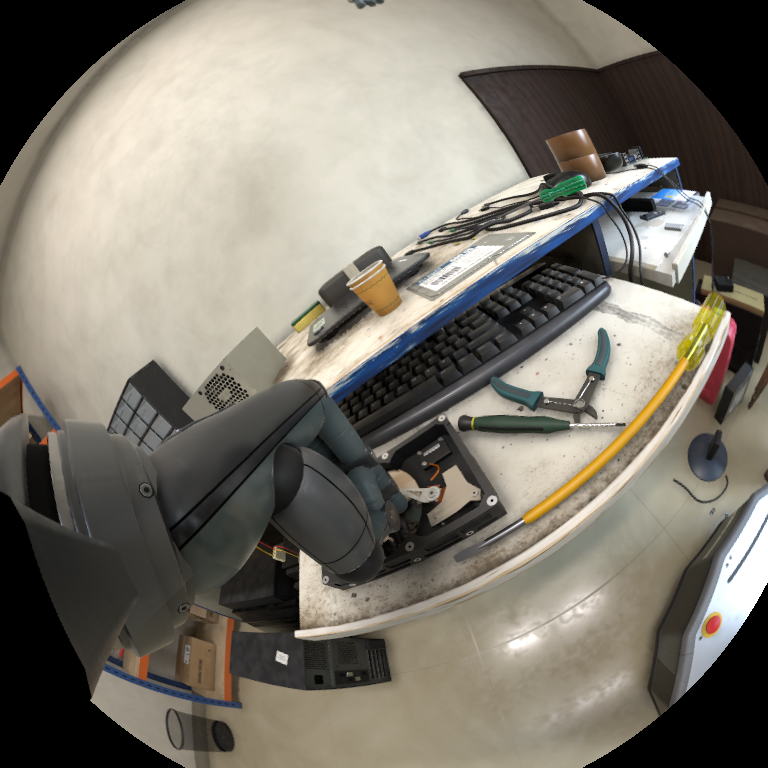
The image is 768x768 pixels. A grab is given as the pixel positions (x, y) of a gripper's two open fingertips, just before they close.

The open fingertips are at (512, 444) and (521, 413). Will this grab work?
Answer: Yes

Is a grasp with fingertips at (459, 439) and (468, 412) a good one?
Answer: No

